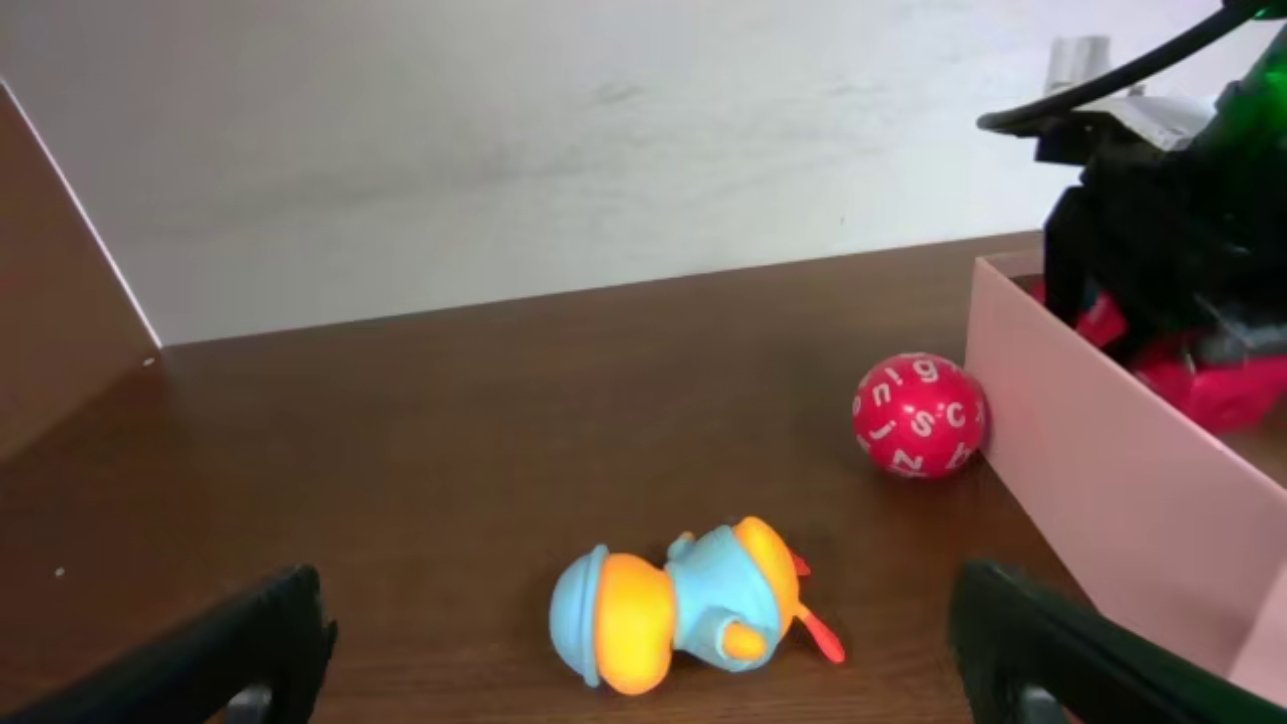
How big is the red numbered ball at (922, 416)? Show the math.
Real size ≈ 6.4 cm
Opposite edges: (853, 416), (986, 416)
Size in pixels = 986 - 853 = 133 px
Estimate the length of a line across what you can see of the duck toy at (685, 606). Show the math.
Real size ≈ 10.2 cm
Opposite edges: (549, 628), (800, 589)
Size in pixels = √((800 - 549)² + (628 - 589)²) = 254 px
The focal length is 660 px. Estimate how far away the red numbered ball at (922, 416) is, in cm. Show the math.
Distance = focal length × real size / size in pixels = 660 × 6.4 / 133 = 31.8 cm
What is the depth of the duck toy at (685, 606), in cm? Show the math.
Distance = focal length × real size / size in pixels = 660 × 10.2 / 254 = 26.5 cm
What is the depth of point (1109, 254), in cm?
24.6
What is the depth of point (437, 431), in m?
0.462
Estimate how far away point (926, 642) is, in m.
0.263
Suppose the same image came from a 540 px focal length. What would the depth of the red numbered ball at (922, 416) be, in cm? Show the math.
Distance = focal length × real size / size in pixels = 540 × 6.4 / 133 = 26.0 cm
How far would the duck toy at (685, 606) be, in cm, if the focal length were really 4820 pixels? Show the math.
Distance = focal length × real size / size in pixels = 4820 × 10.2 / 254 = 193.6 cm
